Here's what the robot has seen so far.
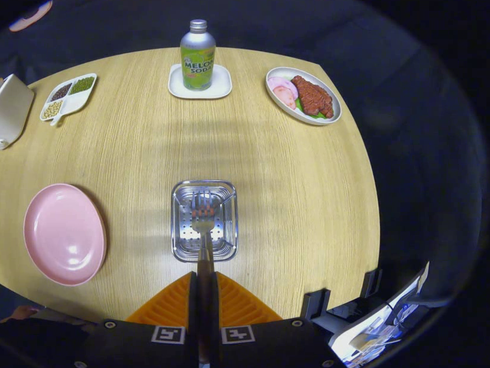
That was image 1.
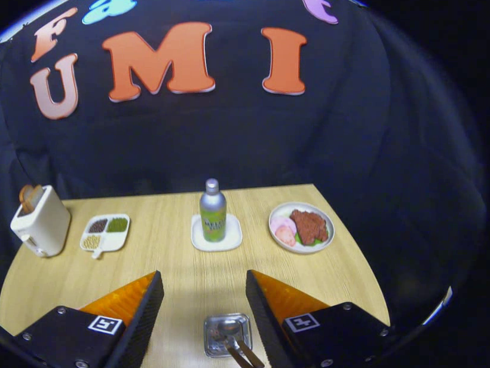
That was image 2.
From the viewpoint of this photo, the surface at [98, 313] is 2.2 inches away.
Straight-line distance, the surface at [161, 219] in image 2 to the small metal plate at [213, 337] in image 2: 17.0 inches.
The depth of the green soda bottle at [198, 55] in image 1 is 10.2 inches.
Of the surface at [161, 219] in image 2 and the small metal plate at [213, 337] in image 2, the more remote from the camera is the surface at [161, 219] in image 2.
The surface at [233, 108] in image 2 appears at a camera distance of 24.7 inches.
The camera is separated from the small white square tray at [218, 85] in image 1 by 15.0 inches.
